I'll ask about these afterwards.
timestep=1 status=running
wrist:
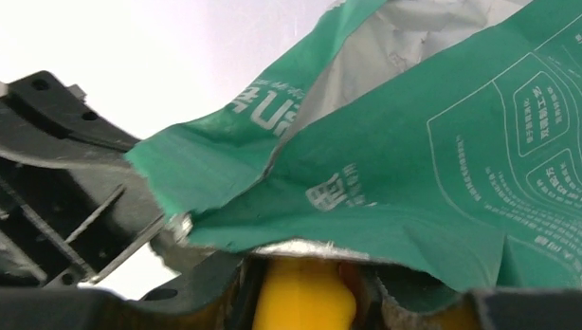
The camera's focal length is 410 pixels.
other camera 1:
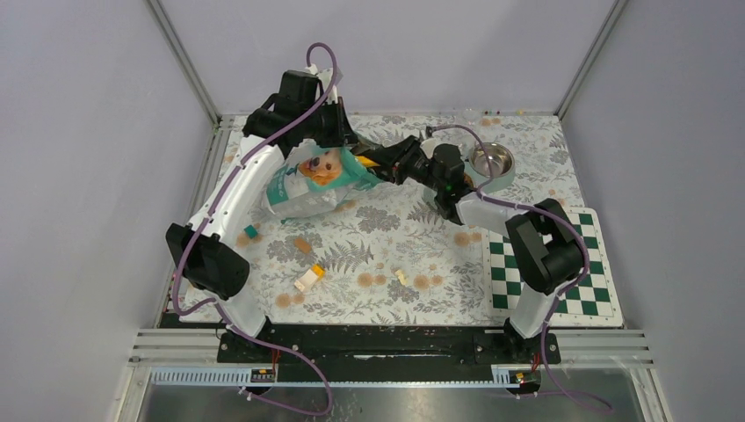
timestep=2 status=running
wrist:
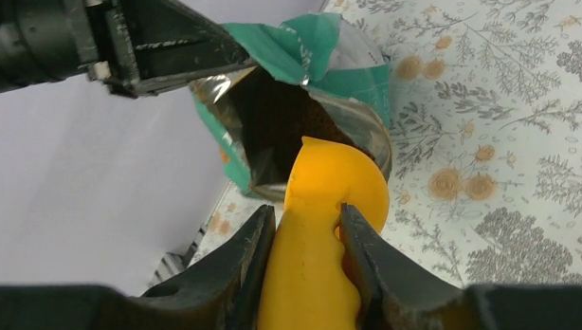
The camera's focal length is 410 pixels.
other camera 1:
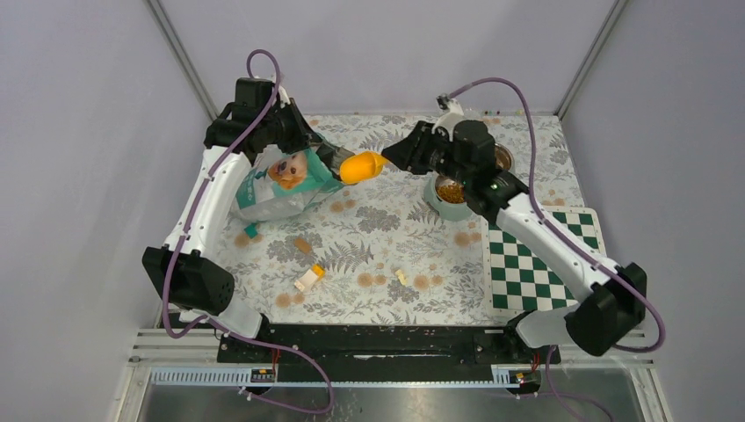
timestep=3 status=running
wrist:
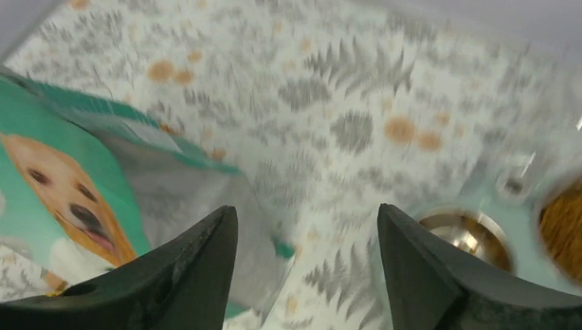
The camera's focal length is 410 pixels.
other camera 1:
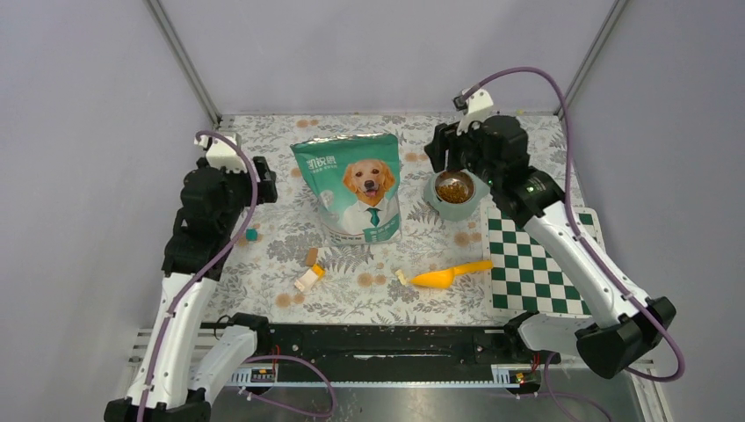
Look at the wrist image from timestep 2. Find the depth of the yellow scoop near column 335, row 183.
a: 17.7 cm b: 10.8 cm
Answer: a
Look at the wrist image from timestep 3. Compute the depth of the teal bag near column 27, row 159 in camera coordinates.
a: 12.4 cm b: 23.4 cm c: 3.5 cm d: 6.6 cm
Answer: b
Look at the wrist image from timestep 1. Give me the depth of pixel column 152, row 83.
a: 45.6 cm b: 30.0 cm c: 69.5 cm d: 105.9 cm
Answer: c
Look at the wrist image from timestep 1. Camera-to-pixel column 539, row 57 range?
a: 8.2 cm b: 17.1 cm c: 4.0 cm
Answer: b
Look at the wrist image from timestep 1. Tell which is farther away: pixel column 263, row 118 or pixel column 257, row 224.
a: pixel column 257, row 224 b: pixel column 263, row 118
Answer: b
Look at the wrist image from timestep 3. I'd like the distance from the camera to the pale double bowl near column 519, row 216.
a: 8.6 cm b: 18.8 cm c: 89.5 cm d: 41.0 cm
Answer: d
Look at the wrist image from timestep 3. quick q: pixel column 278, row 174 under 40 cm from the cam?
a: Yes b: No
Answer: b
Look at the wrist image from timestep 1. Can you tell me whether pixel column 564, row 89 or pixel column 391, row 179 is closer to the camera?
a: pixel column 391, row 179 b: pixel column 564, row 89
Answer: a
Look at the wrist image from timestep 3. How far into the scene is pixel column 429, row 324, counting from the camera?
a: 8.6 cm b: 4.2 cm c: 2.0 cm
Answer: a
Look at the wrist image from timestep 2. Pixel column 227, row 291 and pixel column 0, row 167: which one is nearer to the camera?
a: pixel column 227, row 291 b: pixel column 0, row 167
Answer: a
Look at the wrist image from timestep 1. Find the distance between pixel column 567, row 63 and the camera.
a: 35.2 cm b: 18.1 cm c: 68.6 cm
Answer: b
